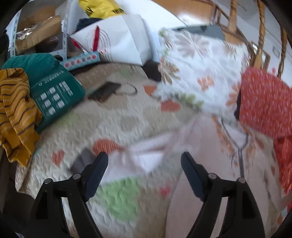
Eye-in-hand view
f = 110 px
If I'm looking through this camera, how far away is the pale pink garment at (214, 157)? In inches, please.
The pale pink garment at (214, 157) sits about 11.4 in away.
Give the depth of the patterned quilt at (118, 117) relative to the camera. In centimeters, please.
That's 35.0 cm.
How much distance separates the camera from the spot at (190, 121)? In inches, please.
The camera is 15.5 in from the spot at (190, 121).
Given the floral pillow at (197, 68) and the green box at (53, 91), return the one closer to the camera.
Looks like the green box.
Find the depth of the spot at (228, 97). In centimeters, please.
It's about 38.7 cm away.
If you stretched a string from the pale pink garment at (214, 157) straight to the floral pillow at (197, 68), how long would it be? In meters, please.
0.368 m or so.
